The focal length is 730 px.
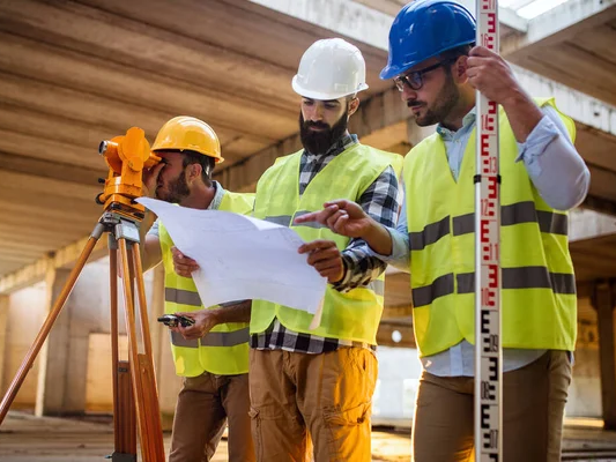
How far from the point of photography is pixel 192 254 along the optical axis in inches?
87.0

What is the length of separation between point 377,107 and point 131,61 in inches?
105

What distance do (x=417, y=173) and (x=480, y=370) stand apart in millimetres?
817

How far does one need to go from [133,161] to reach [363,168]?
82 cm

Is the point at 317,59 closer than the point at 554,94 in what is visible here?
Yes

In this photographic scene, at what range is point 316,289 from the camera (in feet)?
6.59

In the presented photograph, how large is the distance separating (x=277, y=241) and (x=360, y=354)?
1.86 ft

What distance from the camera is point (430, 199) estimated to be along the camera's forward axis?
205 cm

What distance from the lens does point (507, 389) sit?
1.72 metres

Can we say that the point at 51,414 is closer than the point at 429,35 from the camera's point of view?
No

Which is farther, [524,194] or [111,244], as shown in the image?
[111,244]

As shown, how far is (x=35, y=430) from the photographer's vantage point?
1136cm

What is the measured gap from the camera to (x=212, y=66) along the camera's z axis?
742 centimetres

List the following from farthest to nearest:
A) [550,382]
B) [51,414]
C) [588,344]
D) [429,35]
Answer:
1. [588,344]
2. [51,414]
3. [429,35]
4. [550,382]

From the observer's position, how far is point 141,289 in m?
2.41

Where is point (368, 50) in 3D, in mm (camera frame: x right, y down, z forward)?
(567, -1706, 6857)

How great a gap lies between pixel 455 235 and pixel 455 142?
11.6 inches

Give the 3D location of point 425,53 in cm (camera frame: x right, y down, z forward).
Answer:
(34, -51, 209)

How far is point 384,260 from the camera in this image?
7.03 feet

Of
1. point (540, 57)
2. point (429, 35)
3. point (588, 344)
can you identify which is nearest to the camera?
point (429, 35)

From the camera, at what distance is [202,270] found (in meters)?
2.28

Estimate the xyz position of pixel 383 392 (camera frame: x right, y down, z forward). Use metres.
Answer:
(2.95, 6.33, 28.54)

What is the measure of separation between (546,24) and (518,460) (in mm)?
6037
